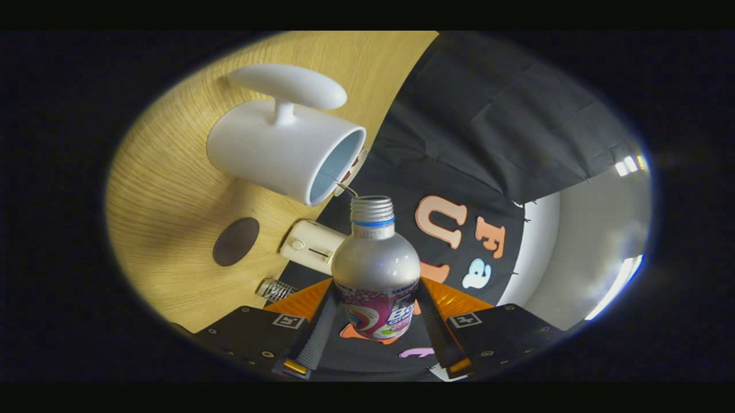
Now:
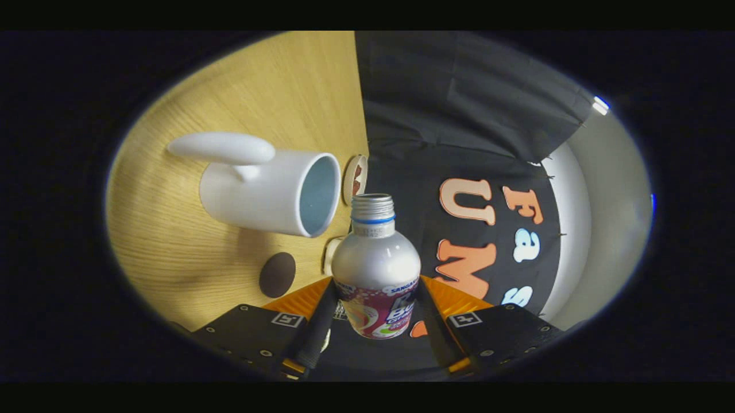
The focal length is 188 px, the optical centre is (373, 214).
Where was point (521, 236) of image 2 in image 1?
[476, 265]
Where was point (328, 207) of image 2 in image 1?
[329, 184]
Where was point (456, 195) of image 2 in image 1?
[432, 212]
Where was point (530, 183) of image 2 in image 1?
[505, 221]
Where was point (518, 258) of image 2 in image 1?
[465, 284]
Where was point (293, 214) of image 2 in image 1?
[307, 178]
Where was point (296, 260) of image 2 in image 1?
[260, 230]
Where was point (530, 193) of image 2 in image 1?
[501, 229]
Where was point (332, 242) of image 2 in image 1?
[302, 224]
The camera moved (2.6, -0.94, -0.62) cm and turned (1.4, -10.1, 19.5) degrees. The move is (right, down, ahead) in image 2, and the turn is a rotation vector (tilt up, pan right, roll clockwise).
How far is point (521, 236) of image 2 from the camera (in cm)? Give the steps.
In image 1: (476, 265)
Lens distortion: too large to triangulate
Estimated depth ≈ 72.2 cm
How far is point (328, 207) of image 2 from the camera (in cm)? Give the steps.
In image 1: (329, 184)
Lens distortion: small
Without the rotation = (329, 184) rotated by (-1.4, 10.1, -19.5) degrees = (356, 200)
Parallax in x = 356 - 328 = 28 px
Pixels from centre = 356 - 373 = -17 px
Depth = (focal length × move right - pixels from centre × move ahead) / parallax = (188 × 2.6 - (-17) × (-0.62)) / 28 = (488.8 - 10.54) / 28 = 478.26 / 28 = 17.1 cm
